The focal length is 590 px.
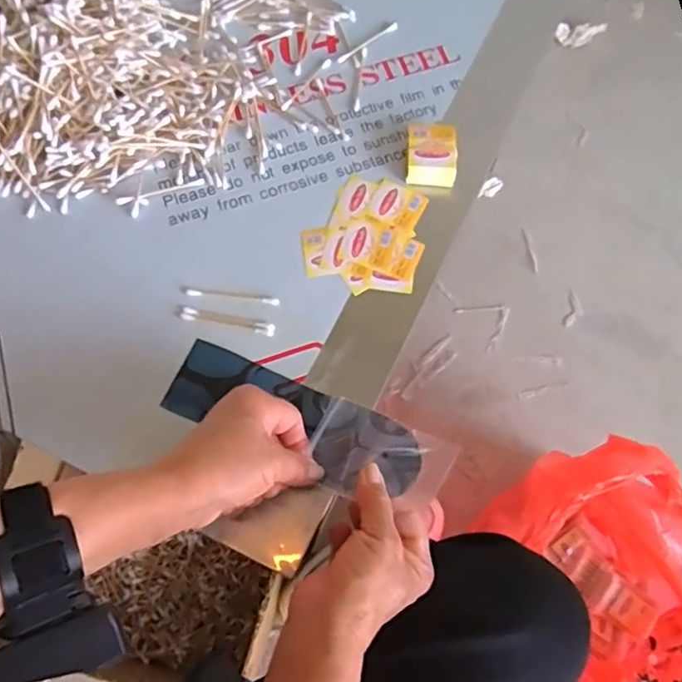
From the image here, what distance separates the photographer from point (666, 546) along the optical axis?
63.9cm

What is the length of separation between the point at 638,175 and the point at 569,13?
14.22 inches

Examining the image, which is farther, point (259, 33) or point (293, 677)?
point (259, 33)

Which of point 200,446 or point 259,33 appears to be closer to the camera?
point 200,446

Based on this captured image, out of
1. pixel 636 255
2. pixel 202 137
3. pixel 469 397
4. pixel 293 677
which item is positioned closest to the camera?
pixel 293 677

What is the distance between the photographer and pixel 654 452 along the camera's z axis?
24.76 inches

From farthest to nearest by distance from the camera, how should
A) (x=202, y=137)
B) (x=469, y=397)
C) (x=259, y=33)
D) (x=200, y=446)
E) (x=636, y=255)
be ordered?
(x=636, y=255) → (x=469, y=397) → (x=259, y=33) → (x=202, y=137) → (x=200, y=446)

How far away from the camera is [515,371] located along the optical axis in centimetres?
92.6

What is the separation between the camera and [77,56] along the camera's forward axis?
1.552 feet

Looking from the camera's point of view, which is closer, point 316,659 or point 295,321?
point 316,659

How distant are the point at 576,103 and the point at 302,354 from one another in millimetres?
896

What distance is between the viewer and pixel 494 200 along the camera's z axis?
1045 millimetres

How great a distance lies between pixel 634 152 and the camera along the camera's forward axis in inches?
41.91

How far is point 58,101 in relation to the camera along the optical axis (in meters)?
0.47

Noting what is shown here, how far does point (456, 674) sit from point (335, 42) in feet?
1.76

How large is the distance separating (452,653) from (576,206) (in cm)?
88.9

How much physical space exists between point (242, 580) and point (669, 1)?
1340 millimetres

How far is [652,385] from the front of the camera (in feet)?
3.00

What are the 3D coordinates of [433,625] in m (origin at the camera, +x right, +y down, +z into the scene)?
(0.059, 0.181, 0.372)

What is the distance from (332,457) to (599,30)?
3.692 feet

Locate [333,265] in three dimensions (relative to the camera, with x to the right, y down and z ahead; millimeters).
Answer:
(-6, -61, 481)

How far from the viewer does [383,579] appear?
342 millimetres

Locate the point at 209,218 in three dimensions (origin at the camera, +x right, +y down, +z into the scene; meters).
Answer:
(-0.111, -0.103, 0.499)
